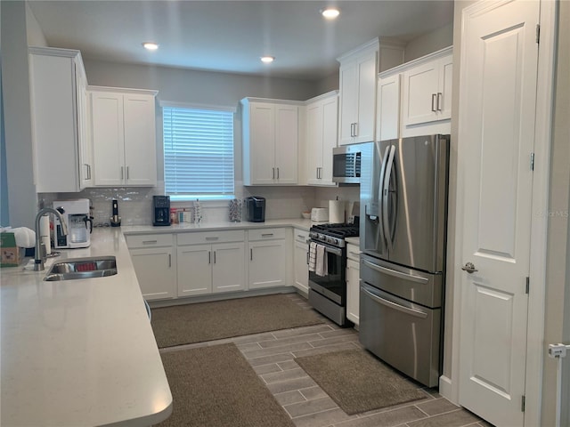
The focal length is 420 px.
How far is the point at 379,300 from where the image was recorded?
3322 mm

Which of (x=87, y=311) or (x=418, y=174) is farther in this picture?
(x=418, y=174)

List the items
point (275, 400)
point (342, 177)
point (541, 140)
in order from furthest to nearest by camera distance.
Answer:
point (342, 177), point (275, 400), point (541, 140)

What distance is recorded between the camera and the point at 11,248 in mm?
2660

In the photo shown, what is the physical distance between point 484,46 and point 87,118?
3744mm

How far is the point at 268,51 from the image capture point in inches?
172

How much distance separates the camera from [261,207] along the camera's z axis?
5422 mm

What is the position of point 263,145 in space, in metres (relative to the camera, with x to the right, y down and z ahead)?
(-0.28, -0.86, 5.36)

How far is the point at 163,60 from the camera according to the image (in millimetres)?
4766

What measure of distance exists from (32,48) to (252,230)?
2824 mm

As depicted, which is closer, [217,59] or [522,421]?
[522,421]

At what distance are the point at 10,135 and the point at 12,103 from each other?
0.77ft

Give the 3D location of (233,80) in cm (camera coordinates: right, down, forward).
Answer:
(-66, -171, 547)

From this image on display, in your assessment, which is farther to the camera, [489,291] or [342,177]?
[342,177]

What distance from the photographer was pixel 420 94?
3330 millimetres

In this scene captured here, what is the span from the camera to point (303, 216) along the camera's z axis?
5.89 m

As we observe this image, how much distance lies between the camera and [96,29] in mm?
3748

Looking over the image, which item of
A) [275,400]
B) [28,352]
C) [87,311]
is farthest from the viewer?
[275,400]

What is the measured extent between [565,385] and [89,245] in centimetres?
340

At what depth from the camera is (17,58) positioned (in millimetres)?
3098

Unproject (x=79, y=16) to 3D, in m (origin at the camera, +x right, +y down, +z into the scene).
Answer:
(-1.66, -1.60, 3.44)

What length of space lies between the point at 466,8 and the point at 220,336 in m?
3.24

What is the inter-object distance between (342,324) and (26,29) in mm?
3583
